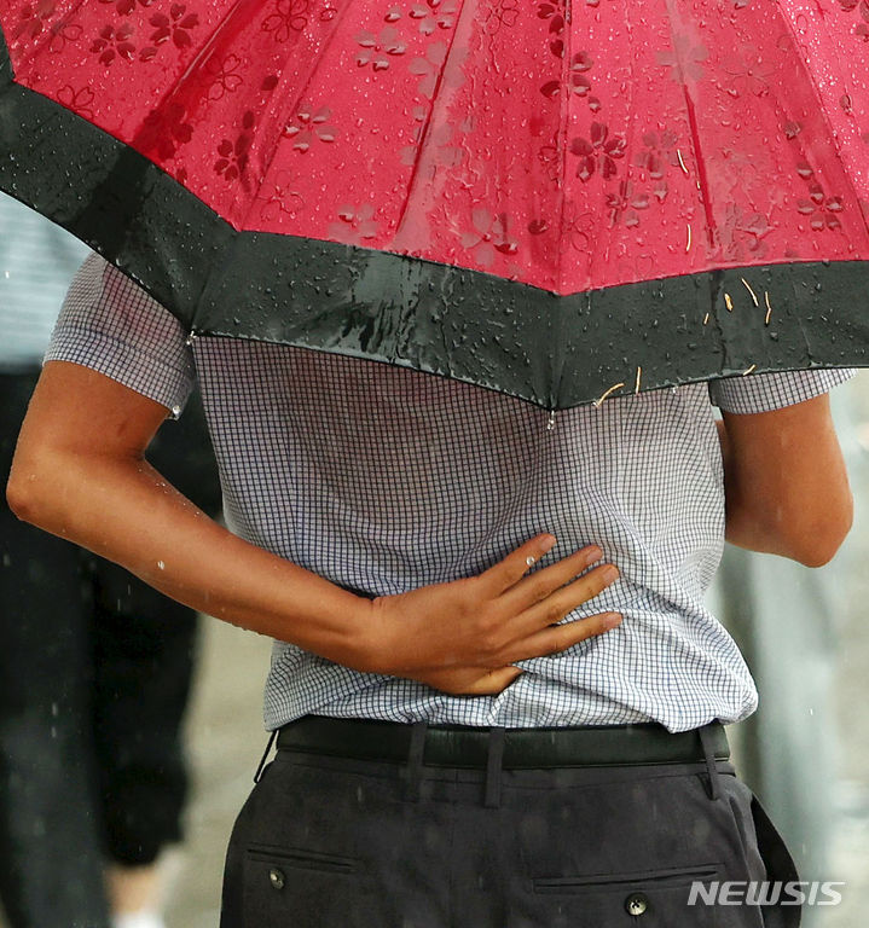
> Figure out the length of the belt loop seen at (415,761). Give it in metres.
0.06
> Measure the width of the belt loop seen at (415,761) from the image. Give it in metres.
0.01
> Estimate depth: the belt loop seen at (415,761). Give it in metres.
1.60
